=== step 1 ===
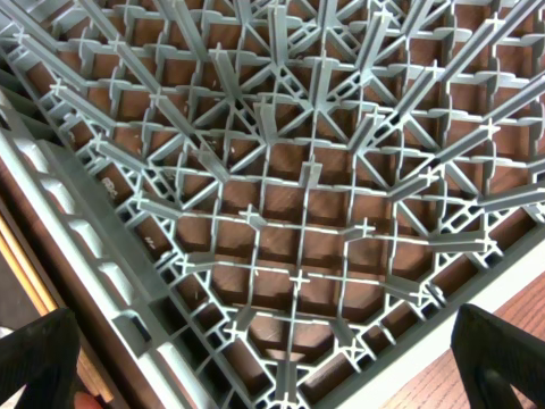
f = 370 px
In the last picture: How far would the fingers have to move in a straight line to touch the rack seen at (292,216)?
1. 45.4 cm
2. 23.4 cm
2. 23.4 cm
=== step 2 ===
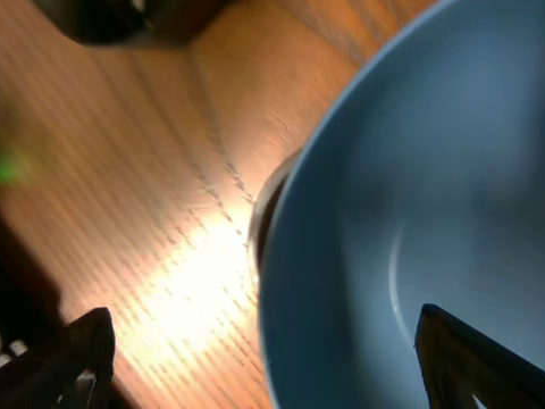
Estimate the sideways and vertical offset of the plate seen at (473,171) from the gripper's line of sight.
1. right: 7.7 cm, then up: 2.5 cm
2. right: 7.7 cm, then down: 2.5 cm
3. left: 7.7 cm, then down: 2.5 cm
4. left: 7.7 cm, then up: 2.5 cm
1. right: 7.7 cm, then up: 2.5 cm
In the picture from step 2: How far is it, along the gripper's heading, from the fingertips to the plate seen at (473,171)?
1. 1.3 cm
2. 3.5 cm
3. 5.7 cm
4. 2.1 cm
3. 5.7 cm
